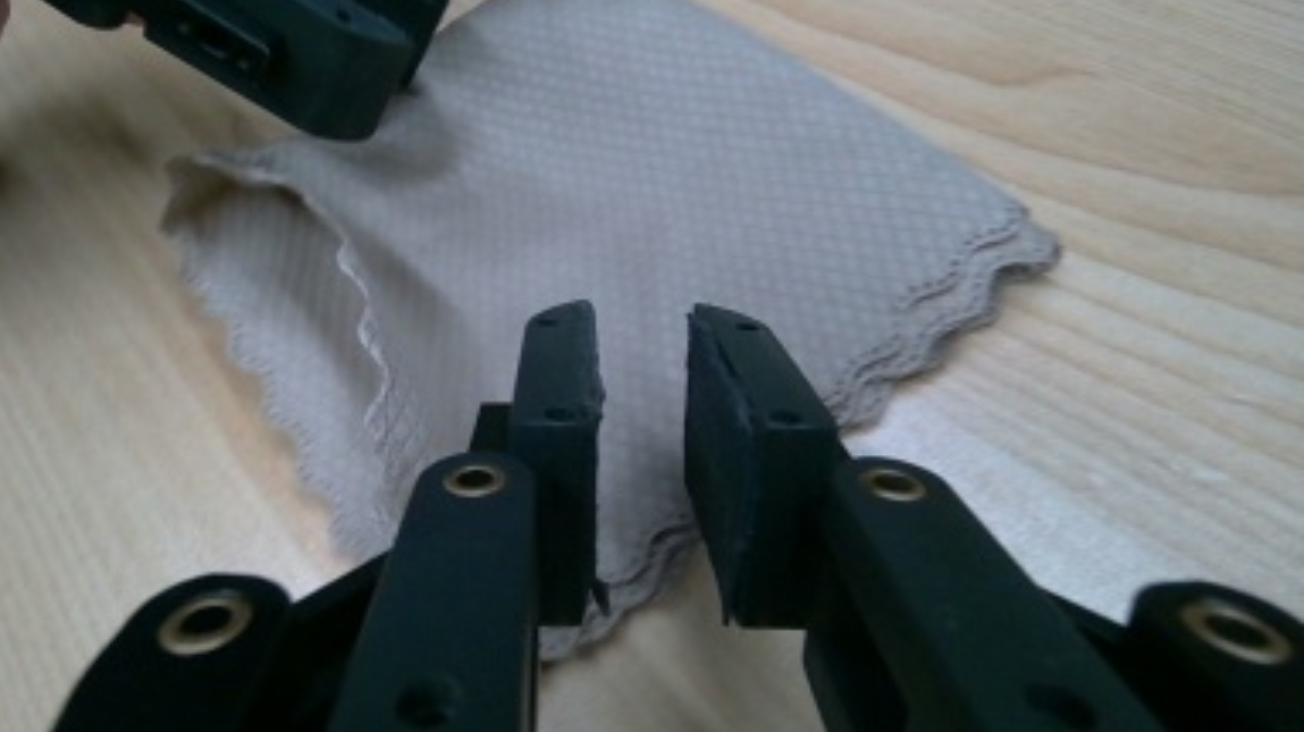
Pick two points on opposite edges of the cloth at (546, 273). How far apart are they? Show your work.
Actual span: about 12.9 cm
Endpoints: (300, 474), (802, 66)
Apparent span = sqrt((802 - 300)^2 + (474 - 66)^2) = 647 px
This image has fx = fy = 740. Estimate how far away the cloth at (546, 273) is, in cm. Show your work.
Depth = focal length * actual span / apparent span = 740 * 12.9 / 647 = 14.8 cm
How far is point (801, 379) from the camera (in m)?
0.08
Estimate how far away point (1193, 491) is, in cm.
10.6
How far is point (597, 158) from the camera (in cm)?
15.4
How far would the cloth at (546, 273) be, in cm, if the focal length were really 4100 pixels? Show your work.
Depth = focal length * actual span / apparent span = 4100 * 12.9 / 647 = 81.7 cm
